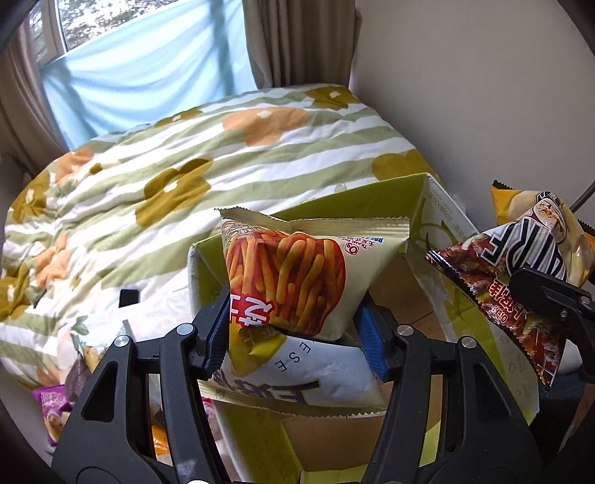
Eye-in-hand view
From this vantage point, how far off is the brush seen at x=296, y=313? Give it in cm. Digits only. not visible
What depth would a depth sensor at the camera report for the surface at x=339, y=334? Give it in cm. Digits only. 9.3
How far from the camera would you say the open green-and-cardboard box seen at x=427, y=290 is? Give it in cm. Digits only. 26.7
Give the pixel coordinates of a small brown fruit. no small brown fruit in view
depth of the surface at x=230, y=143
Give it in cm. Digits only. 73.1
